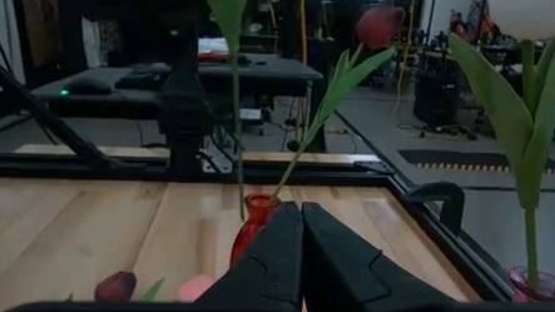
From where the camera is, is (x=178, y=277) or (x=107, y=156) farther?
(x=107, y=156)

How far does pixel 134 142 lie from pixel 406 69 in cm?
473.7

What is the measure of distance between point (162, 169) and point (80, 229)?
0.19 meters

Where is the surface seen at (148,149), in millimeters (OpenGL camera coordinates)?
(-252, 12, -785)

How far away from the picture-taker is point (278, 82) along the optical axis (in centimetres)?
105.6

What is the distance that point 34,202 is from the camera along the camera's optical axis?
1.915 feet

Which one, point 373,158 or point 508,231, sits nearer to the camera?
point 373,158

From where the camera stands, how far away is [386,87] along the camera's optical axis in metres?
5.43

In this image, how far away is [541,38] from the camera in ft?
0.58

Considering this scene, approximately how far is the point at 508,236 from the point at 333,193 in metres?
1.96

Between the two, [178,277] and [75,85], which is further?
[75,85]

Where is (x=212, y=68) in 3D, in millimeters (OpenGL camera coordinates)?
(-172, 231, -1064)

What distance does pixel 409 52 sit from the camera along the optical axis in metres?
5.06

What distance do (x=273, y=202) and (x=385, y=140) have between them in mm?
3427

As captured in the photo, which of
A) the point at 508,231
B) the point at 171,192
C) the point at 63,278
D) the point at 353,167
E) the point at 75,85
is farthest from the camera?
the point at 508,231

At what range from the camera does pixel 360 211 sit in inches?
24.90

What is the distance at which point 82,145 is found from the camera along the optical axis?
66.3 centimetres

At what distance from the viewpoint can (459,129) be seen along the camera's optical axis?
4.09 metres

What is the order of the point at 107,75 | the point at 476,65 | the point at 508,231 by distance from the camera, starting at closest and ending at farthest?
the point at 476,65 < the point at 107,75 < the point at 508,231

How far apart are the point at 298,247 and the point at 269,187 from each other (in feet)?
2.01

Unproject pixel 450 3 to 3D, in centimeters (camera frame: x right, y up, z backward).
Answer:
(204.0, 181.0, -484.7)

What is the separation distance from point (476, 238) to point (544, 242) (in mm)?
358

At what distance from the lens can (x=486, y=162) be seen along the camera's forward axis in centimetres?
330.7
